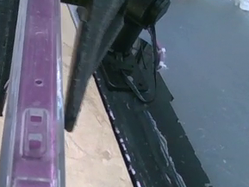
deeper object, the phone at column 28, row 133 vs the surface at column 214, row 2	The surface at column 214, row 2.
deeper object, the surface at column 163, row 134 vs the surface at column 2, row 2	The surface at column 163, row 134.
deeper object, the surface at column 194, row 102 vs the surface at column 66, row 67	The surface at column 194, row 102.
